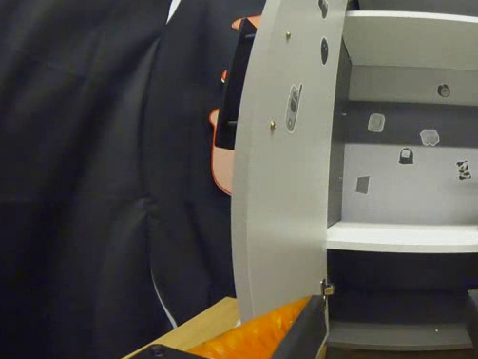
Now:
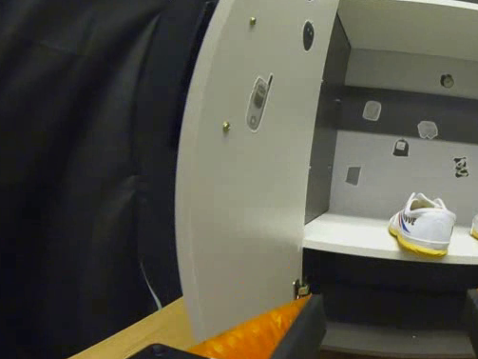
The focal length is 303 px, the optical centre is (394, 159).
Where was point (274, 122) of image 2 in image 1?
[303, 127]
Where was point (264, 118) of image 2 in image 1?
[297, 122]
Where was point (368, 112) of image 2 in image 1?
[372, 125]
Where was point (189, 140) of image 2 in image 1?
[246, 135]
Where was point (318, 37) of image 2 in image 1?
[331, 53]
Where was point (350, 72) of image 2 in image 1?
[353, 88]
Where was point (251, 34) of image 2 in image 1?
[287, 47]
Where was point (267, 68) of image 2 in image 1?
[298, 77]
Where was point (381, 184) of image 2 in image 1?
[389, 191]
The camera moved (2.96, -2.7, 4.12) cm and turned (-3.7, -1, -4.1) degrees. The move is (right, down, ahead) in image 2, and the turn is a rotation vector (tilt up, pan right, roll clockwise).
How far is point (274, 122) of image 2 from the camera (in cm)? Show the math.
Match in image 1: (303, 127)
Lens distortion: too large to triangulate
Estimated depth: about 29.5 cm
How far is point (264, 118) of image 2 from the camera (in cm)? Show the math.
Match in image 1: (297, 122)
Lens distortion: too large to triangulate
Estimated depth: about 27.1 cm
